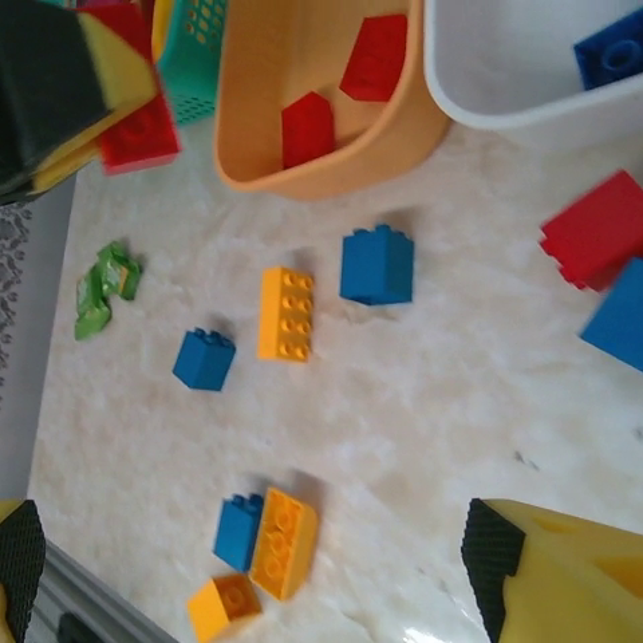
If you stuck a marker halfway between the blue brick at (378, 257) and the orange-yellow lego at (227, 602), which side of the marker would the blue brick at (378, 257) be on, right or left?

right

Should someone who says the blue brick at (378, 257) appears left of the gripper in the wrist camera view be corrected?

yes

